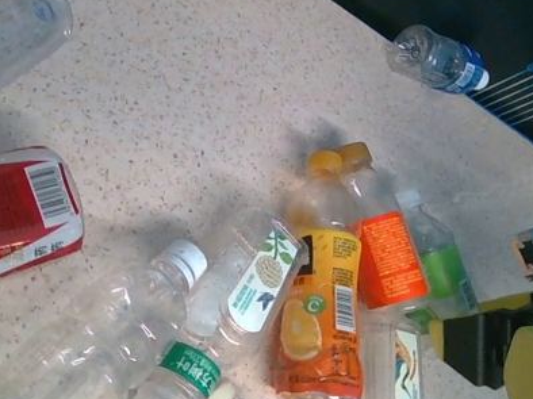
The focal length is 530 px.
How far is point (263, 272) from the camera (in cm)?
35.9
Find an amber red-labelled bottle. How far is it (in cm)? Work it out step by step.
Pixel: (391, 256)
Edges: (345, 144), (401, 311)
Span in pixels = √((401 − 345)² + (311 − 144)²) = 176 px
Physical span ≈ 15.5 cm
Distance = focal length × physical span ÷ span in pixels = 530 × 15.5 ÷ 176 = 46.7 cm
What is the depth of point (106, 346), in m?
0.331
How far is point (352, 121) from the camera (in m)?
0.574
